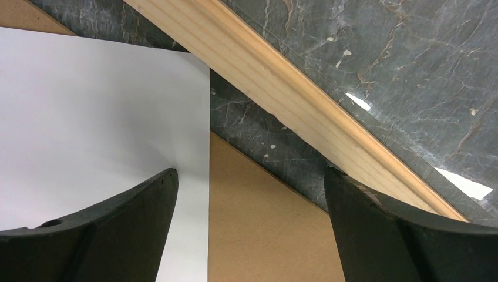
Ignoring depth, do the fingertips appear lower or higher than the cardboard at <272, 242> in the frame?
Higher

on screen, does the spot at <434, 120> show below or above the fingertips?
Above

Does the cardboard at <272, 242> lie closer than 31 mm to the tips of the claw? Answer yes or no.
No

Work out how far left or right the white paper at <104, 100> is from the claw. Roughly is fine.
8 cm left

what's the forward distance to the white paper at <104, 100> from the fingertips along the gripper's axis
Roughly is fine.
About 2 cm

